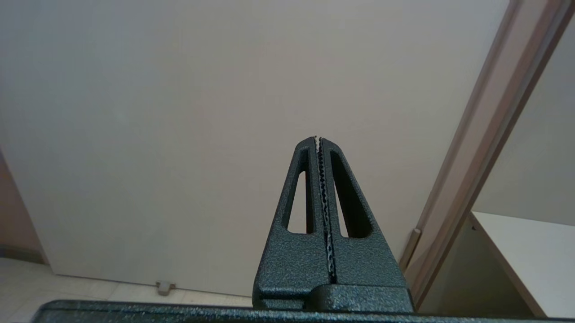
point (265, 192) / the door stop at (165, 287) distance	17 inches
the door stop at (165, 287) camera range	30 inches
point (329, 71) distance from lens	19 inches
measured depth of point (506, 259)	18 inches
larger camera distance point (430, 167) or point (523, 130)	Point (430, 167)
